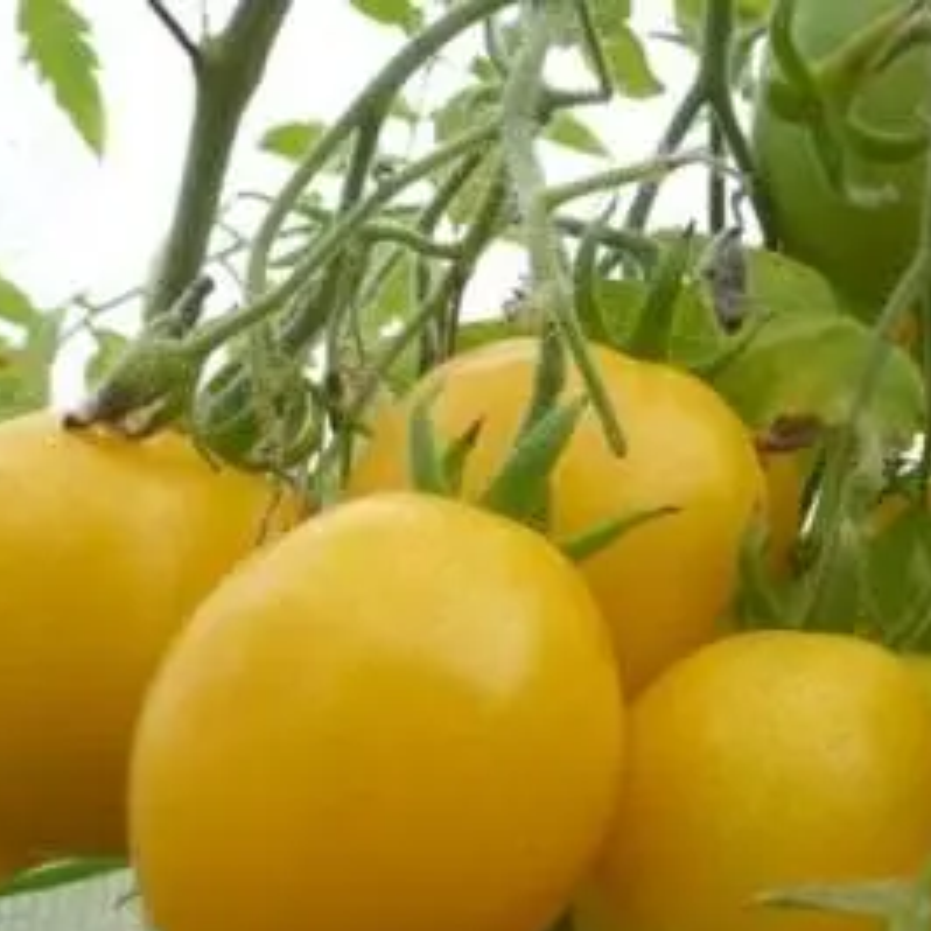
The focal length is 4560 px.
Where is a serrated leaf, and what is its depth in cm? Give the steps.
Pixel: (820, 376)
Endpoints: (726, 365), (922, 386)
Size in the image = sqrt((922 - 726)^2 + (386 - 365)^2) = 197 px
Actual size: about 2.2 cm
Depth = focal length * actual size / size in the image = 4560 * 2.2 / 197 = 50.9 cm
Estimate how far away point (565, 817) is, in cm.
43.8
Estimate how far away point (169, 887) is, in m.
0.432
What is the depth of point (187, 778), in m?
0.430
